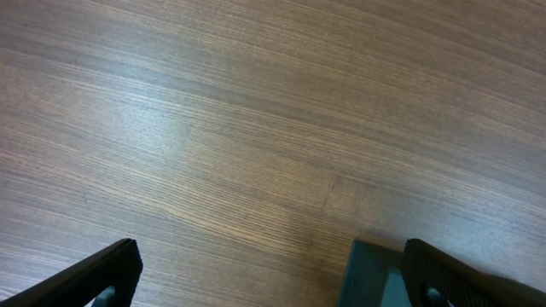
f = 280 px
- What depth does the camera see the point at column 104, row 17 at? Use mm. Answer in a sentence.
- The point at column 104, row 17 appears at a camera distance of 296 millimeters.
- Give an estimate of the distance between the point at column 104, row 17 and the point at column 78, row 136. Use mm. Answer in a sentence.
- Going straight from the point at column 104, row 17 to the point at column 78, row 136 covers 131 millimeters.
- Could you estimate how far the point at column 513, row 219 is from the camera? Use mm. Answer in a sentence.
- The distance from the camera to the point at column 513, row 219 is 310 millimeters.
- camera to the point at column 165, row 162 distance pls
Use mm. Answer in a sentence.
- The range from the camera to the point at column 165, row 162 is 293 millimeters.
